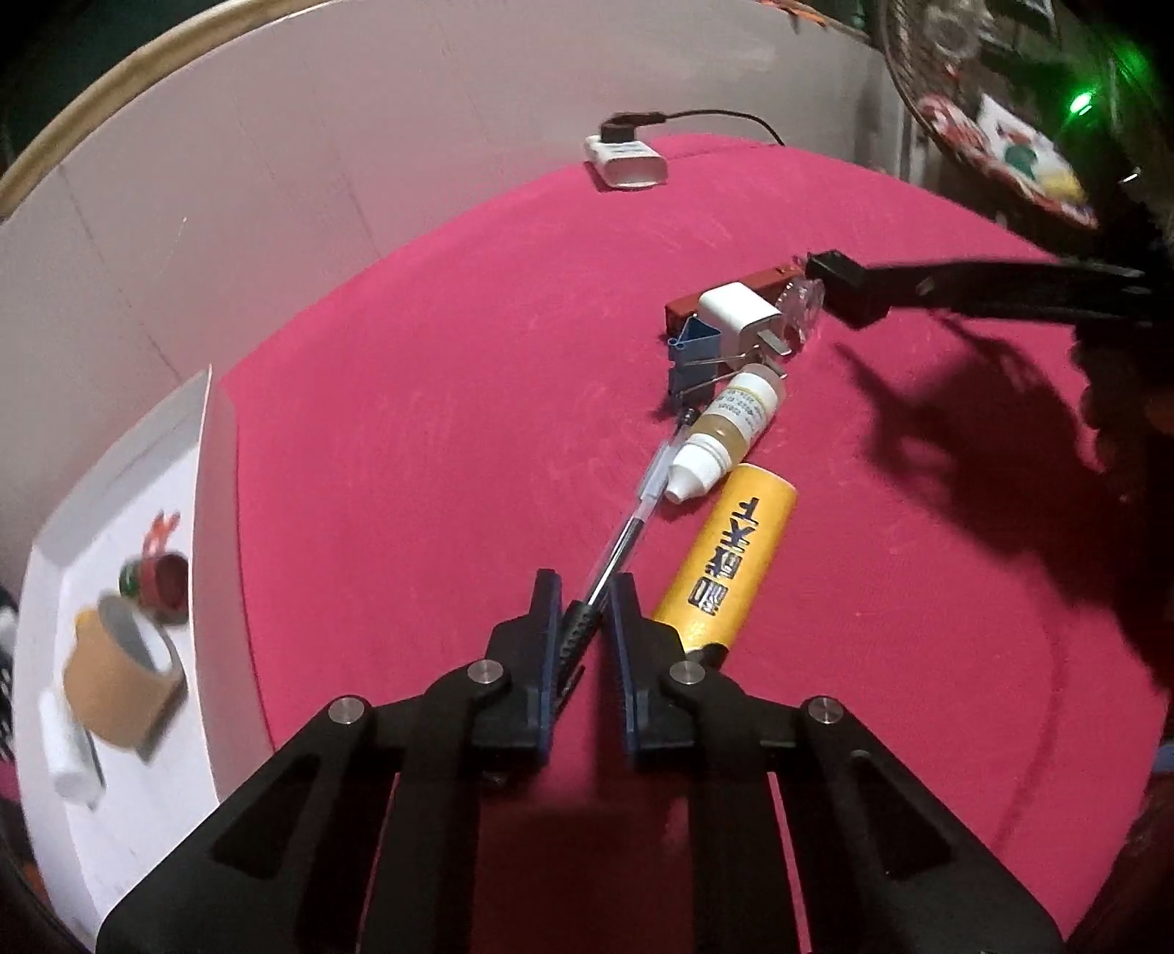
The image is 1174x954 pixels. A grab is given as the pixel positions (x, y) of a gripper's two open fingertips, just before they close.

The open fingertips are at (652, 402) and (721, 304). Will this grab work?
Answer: Yes

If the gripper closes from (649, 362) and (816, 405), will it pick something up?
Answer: Yes

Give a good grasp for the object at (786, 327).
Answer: [[641, 386], [808, 429]]

